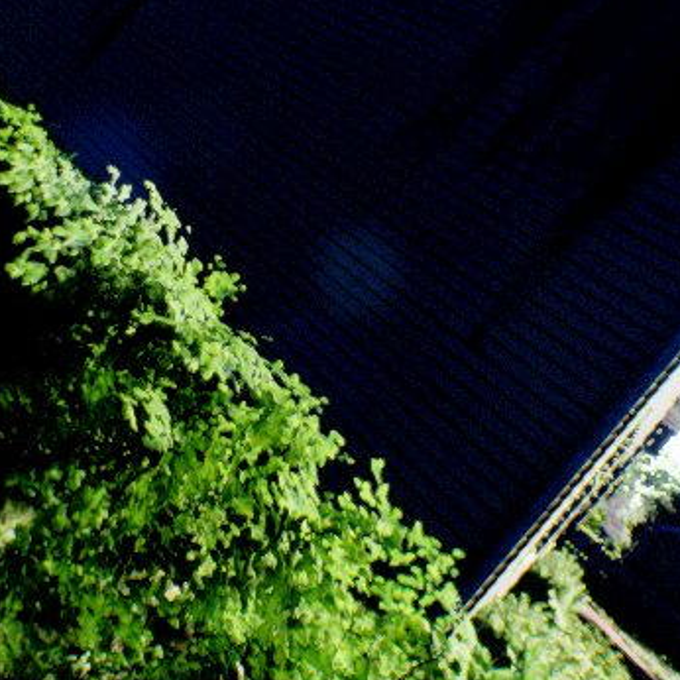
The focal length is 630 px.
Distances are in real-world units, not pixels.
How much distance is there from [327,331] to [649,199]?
321 cm

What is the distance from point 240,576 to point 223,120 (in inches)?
266

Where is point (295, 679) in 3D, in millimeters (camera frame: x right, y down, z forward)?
(-238, 1507, 3202)

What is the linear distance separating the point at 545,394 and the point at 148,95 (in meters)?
6.43

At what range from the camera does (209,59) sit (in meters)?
8.11

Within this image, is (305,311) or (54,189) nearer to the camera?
(54,189)

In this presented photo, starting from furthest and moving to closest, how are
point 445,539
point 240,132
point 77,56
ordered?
point 77,56 > point 240,132 > point 445,539

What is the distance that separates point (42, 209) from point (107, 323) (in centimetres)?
66

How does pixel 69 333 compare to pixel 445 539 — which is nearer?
pixel 69 333

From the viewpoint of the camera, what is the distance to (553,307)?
6035 mm

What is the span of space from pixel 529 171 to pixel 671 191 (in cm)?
118

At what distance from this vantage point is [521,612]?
23.4 ft

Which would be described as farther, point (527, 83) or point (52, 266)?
point (527, 83)

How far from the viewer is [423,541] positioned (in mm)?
2937

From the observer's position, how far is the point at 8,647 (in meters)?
2.24

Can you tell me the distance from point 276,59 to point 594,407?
5437mm

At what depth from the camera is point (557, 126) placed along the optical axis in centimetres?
637

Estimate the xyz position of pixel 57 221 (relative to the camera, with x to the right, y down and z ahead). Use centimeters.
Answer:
(-143, -60, 295)

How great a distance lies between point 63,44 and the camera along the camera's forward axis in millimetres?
9272

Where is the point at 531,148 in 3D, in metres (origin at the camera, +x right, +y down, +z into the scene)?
(1.89, -1.97, 6.41)

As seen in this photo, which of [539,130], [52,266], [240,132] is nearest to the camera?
[52,266]

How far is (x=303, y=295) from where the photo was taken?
269 inches

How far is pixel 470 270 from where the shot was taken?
6.34 m
